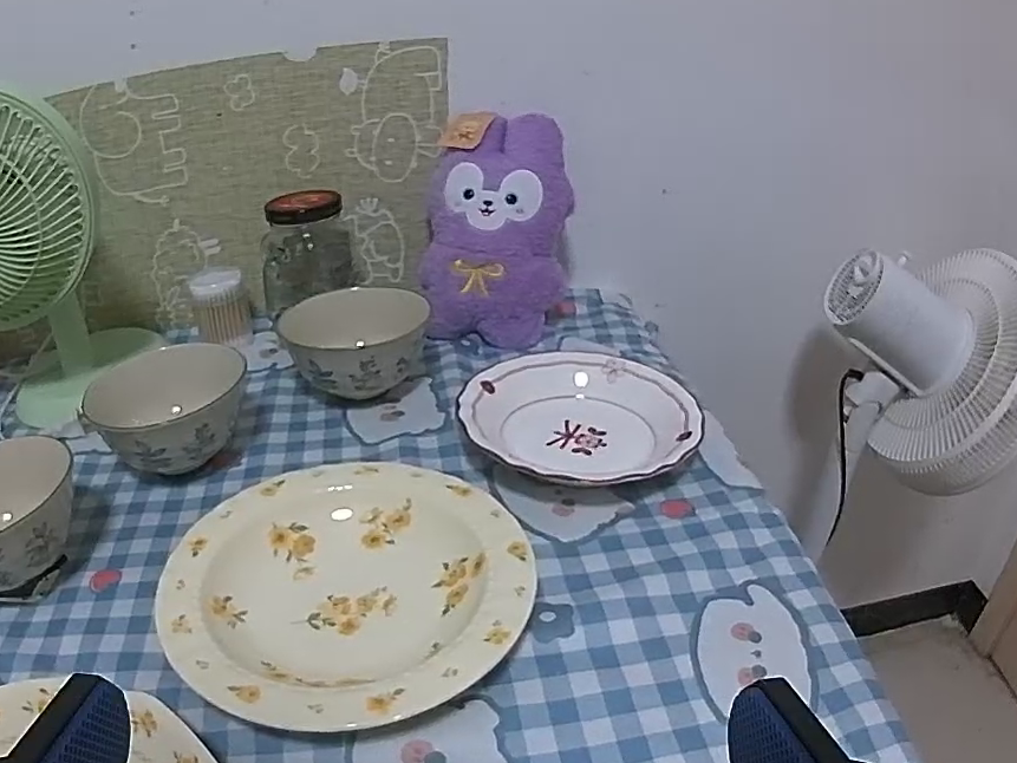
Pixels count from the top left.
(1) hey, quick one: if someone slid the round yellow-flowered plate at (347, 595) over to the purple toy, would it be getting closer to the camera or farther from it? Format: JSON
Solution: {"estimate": "farther"}
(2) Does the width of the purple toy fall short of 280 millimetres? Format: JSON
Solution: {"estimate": true}
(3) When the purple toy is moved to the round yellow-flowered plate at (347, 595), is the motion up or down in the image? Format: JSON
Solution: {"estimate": "down"}
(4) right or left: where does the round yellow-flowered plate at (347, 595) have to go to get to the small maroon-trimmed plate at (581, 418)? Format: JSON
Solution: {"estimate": "right"}
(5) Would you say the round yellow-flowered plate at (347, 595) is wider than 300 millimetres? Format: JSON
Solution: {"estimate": false}
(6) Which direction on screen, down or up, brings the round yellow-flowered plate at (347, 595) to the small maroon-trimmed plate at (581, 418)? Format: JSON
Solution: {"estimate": "up"}
